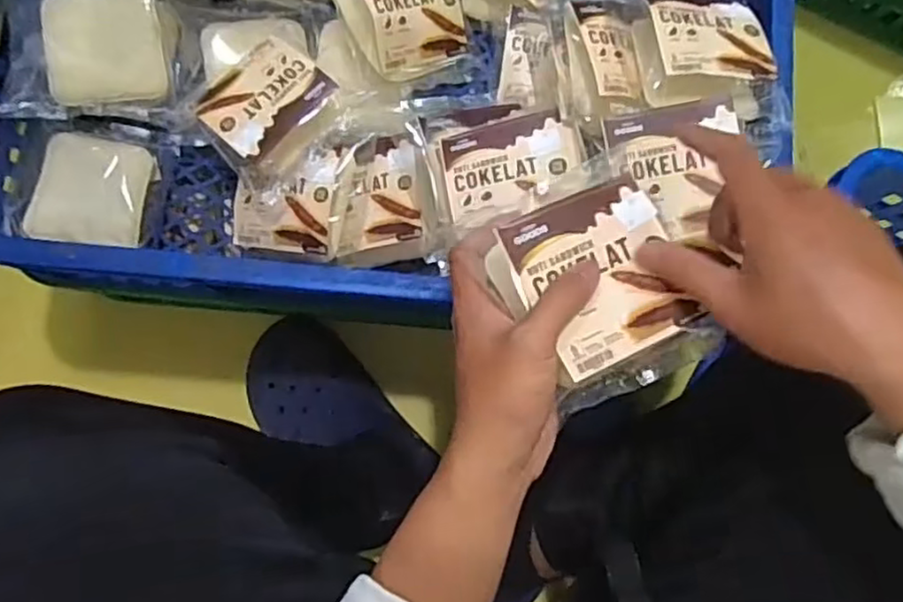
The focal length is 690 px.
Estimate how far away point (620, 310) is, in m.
0.357
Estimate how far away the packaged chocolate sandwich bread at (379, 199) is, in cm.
55.8
